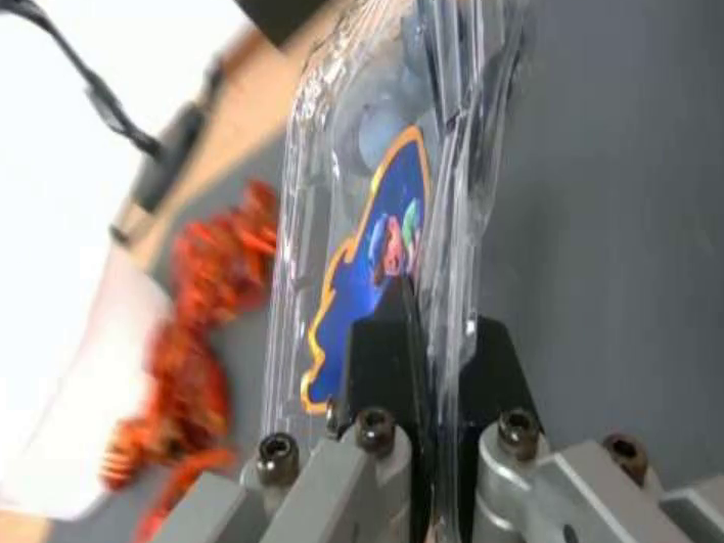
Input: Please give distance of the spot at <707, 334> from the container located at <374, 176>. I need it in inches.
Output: 4.6
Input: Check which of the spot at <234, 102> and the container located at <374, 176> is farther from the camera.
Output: spot at <234, 102>
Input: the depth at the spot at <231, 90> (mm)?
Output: 719
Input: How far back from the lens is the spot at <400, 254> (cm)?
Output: 14.1
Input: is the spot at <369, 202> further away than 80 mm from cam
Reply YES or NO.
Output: YES
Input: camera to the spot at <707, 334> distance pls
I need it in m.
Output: 0.159
